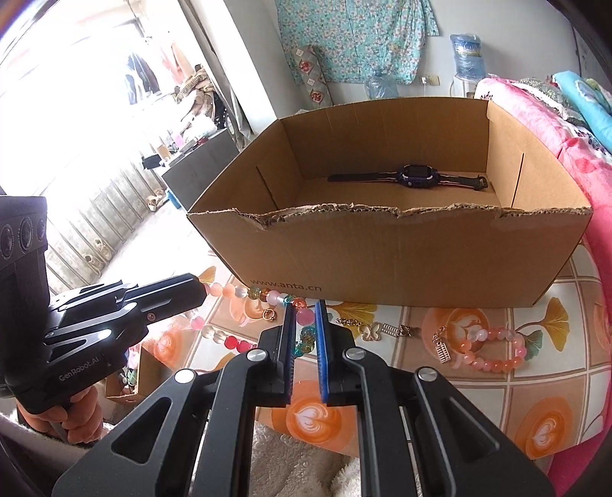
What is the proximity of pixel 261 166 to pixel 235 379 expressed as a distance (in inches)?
11.18

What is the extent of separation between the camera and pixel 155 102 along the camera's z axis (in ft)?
6.000

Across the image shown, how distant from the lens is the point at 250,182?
28.1 cm

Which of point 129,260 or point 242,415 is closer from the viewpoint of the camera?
point 242,415

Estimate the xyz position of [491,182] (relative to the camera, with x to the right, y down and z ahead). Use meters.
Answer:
(0.264, -0.098, 0.241)

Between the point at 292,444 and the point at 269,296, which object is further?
the point at 269,296

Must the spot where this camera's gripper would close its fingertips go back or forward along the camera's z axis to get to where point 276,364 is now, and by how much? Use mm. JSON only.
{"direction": "back", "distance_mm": 51}

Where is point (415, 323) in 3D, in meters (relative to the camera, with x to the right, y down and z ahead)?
(0.097, 0.062, 0.182)

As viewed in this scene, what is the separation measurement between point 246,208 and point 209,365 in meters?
0.188

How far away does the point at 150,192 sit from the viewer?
2.104 m

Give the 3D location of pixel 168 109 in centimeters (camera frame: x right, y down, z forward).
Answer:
(-154.9, -164.3, 199.7)

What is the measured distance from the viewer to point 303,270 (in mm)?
202

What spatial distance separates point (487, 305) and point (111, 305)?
305mm

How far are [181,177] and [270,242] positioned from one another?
1492 mm

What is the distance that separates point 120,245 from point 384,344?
2592mm

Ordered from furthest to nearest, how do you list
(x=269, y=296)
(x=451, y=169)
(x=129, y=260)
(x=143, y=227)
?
(x=143, y=227) > (x=129, y=260) > (x=451, y=169) > (x=269, y=296)

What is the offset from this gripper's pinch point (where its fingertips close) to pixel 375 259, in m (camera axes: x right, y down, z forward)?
(0.050, -0.032, 0.032)

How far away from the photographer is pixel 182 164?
1.318 metres

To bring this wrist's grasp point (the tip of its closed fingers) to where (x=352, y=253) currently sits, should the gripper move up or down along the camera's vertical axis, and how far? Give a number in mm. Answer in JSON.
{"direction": "up", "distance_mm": 36}

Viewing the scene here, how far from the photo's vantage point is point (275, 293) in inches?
10.07

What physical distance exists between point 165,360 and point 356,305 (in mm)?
240

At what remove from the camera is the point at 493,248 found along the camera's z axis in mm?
116

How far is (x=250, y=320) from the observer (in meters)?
0.242

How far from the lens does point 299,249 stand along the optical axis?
7.08 inches

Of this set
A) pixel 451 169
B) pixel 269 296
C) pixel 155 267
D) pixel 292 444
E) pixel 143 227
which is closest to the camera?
pixel 292 444

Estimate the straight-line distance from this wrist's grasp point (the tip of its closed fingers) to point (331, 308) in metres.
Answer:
0.097

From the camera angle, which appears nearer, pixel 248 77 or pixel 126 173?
pixel 248 77
